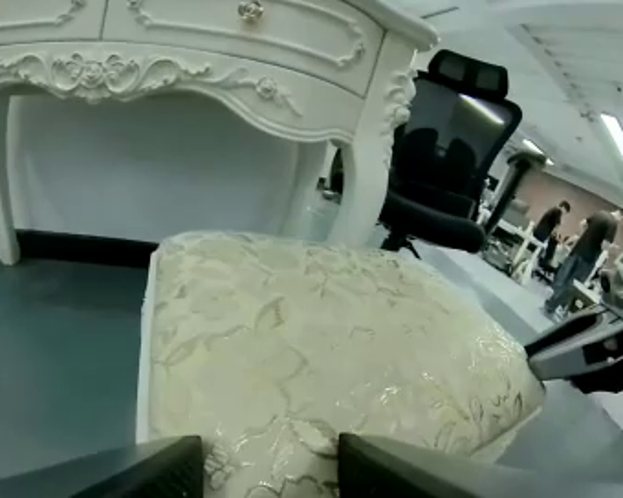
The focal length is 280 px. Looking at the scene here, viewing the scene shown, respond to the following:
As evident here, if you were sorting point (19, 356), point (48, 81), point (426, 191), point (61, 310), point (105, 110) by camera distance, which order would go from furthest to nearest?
point (426, 191) → point (105, 110) → point (61, 310) → point (19, 356) → point (48, 81)

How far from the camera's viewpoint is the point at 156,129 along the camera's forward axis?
0.712m

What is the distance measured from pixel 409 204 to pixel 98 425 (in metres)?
0.965

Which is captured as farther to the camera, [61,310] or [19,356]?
[61,310]

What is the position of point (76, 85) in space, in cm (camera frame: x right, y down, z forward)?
(-31.9, -25.3, 29.5)

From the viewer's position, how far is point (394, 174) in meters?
1.241

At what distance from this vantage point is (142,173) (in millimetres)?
747

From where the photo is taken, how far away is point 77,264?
746 mm

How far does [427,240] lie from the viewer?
84.0 cm

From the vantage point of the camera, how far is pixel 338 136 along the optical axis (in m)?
0.446

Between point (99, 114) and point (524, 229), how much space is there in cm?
603.9

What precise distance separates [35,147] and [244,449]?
101.5 cm

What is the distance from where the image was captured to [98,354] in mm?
497

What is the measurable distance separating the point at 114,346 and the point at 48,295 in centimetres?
30.8

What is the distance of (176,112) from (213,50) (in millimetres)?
457

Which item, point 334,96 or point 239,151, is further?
point 239,151

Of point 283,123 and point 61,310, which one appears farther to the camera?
point 61,310

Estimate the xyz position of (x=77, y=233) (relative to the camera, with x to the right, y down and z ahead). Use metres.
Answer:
(-0.761, -0.083, 0.738)

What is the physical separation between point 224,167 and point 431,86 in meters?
1.020

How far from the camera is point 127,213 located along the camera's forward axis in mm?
776

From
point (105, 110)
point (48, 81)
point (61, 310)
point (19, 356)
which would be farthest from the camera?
point (105, 110)

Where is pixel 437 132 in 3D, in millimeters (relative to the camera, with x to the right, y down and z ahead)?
(549, -516, 1180)

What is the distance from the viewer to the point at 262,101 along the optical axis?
38.1 centimetres
